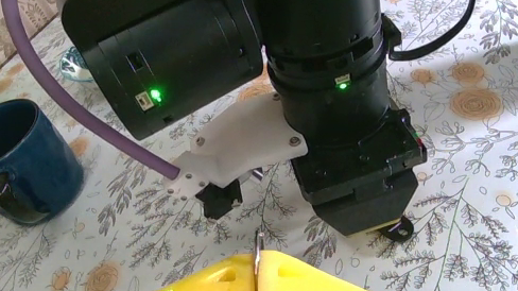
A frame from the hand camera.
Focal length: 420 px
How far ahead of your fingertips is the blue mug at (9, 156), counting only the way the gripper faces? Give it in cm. 20.8 centimetres.
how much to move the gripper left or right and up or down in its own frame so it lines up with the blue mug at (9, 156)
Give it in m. Left 0.191 metres, down 0.092 metres.
